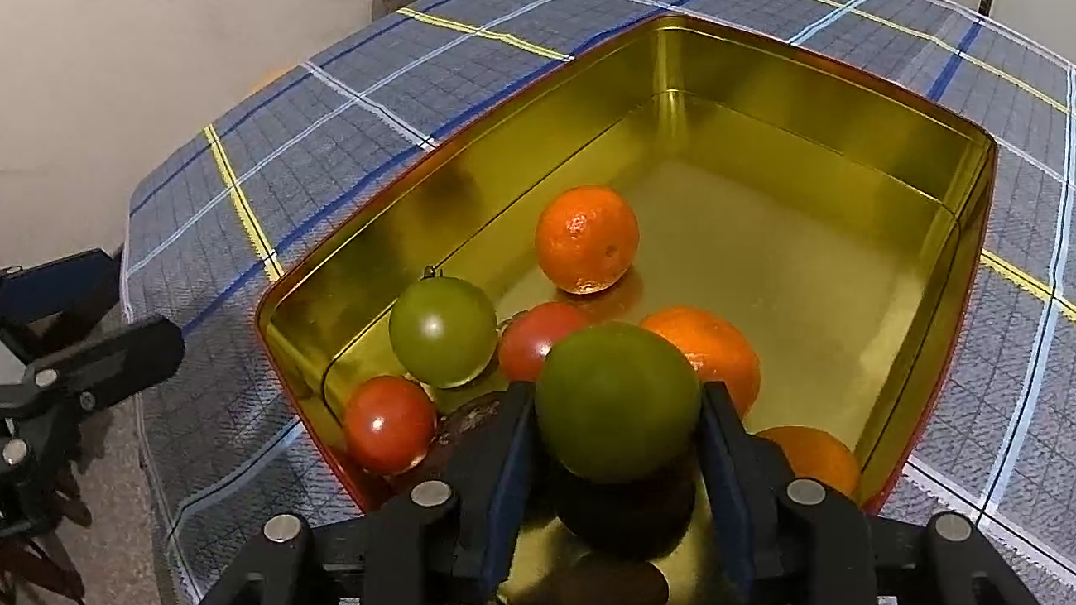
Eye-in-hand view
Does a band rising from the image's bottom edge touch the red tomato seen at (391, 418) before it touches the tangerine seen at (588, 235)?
Yes
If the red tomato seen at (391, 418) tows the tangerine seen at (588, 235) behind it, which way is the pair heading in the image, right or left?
Left
